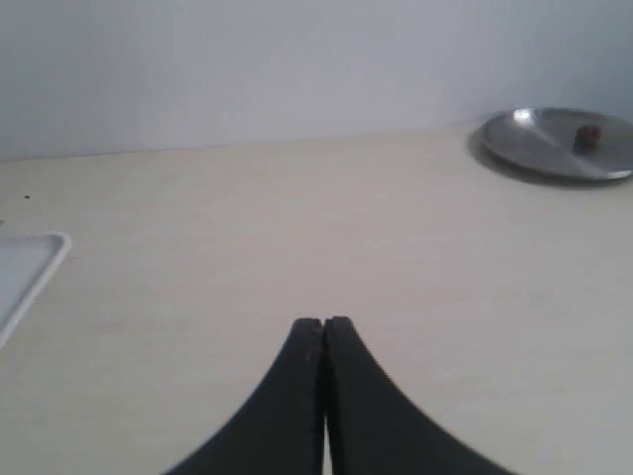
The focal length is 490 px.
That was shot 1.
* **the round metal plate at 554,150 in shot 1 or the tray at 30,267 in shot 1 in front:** the tray
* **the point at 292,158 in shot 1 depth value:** 63.8 cm
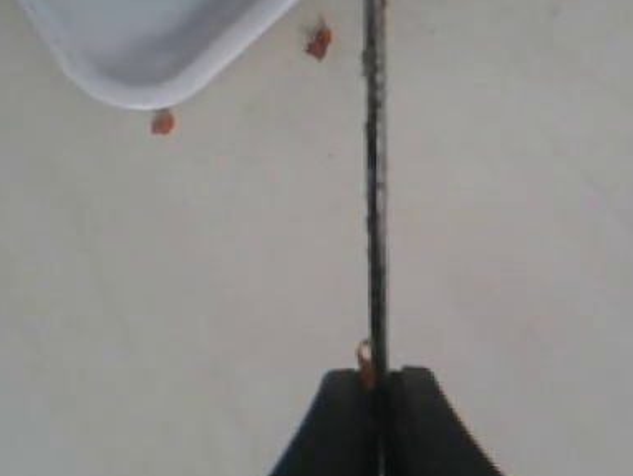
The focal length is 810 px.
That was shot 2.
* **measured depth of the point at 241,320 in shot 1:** 38.8 cm
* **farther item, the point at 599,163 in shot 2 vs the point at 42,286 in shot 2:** the point at 42,286 in shot 2
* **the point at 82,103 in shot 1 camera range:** 64.1 cm
